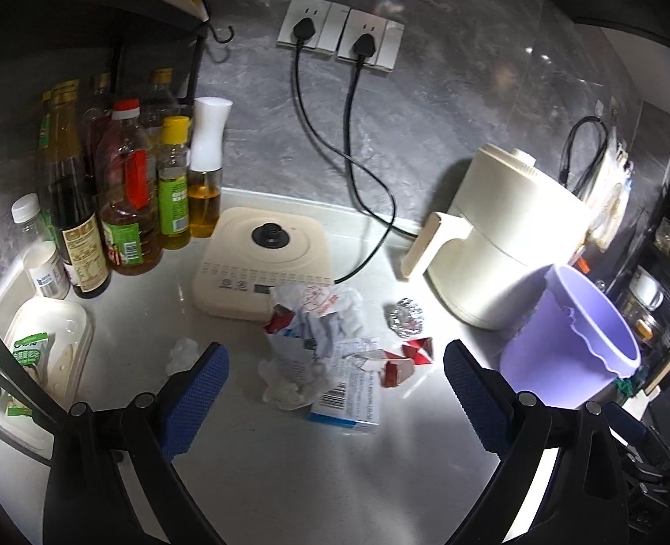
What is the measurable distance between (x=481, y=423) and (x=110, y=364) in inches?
11.99

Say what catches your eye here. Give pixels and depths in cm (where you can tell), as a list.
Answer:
- small white wad (181, 353): 21.6 cm
- lidded white box (44, 338)
- purple bucket (578, 347)
- foil ball (405, 317): 33.3 cm
- cream air fryer (507, 245): 30.8 cm

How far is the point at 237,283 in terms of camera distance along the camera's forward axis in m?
0.30

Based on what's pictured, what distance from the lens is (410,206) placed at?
1.626 ft

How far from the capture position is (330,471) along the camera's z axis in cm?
18.9

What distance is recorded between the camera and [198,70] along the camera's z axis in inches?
11.19

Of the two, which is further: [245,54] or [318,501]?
[245,54]

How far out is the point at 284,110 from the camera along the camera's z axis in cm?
35.8

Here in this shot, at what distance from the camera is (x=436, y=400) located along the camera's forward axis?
0.895 ft

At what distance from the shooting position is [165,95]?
0.25 m

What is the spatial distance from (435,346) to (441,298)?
0.375 feet

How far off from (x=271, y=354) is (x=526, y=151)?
2.003 feet

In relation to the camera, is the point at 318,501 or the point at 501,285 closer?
the point at 318,501

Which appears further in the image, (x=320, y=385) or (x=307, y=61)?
(x=307, y=61)

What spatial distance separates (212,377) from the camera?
91 mm

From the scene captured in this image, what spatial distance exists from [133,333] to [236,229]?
210mm

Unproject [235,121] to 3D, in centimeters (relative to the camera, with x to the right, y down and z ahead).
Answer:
(-15.6, -23.5, 35.6)

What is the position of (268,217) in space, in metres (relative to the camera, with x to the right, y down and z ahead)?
(-0.109, -0.091, 0.430)
